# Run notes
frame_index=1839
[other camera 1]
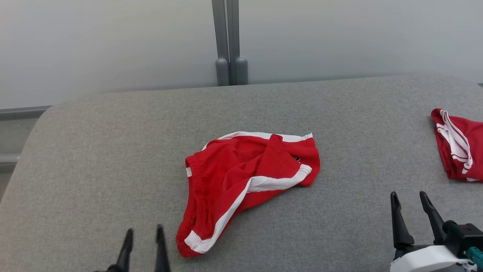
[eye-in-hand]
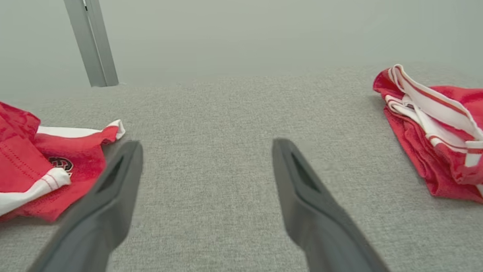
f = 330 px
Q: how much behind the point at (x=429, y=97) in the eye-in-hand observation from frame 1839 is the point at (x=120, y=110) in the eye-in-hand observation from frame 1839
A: Approx. 6.2 cm
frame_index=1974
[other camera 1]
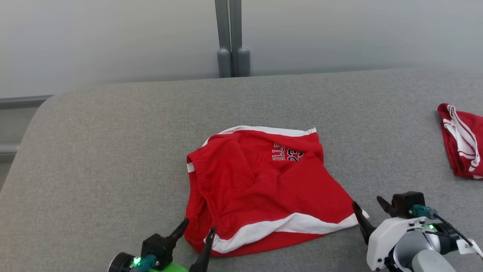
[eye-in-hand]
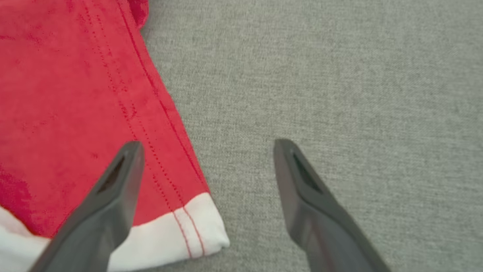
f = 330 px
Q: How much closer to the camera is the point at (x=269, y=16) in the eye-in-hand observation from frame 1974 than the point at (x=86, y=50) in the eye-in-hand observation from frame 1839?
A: 51.0 cm
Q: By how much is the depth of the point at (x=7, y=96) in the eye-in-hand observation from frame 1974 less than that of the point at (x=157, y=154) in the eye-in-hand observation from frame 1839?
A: 16.3 cm
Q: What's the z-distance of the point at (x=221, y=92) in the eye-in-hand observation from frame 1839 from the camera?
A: Approx. 41.1 cm
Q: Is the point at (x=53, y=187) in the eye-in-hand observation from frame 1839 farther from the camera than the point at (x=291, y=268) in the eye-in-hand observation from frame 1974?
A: Yes
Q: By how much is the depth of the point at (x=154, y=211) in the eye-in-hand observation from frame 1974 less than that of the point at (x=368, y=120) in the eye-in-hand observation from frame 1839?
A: 21.0 cm
